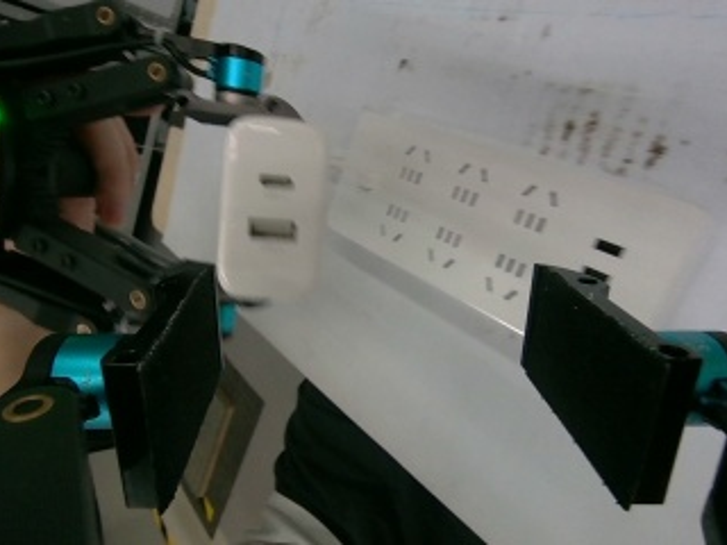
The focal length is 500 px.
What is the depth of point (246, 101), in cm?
16.1
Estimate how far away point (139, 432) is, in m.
0.071
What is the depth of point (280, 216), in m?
0.151
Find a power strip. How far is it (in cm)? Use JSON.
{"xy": [510, 221], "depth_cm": 26.5}
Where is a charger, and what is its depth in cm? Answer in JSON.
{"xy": [269, 210], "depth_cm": 14.9}
